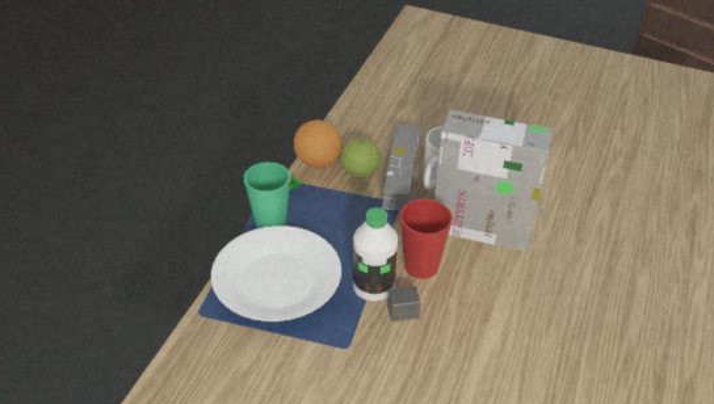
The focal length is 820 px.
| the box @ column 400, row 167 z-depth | 1.4 metres |
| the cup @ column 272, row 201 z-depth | 1.3 metres |
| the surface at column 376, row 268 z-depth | 1.2 metres |
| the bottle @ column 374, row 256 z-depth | 1.2 metres |
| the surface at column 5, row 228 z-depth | 2.4 metres |
